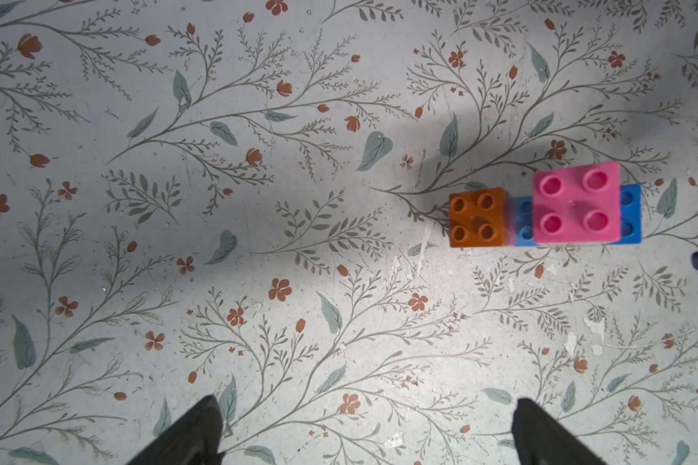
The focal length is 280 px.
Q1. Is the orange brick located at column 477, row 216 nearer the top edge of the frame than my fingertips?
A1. yes

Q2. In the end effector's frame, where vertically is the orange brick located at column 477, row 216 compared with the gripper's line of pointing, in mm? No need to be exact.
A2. up by 29

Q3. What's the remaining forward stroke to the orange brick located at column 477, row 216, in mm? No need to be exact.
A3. 101

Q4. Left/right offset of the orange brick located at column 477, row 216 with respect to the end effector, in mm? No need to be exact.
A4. right by 62

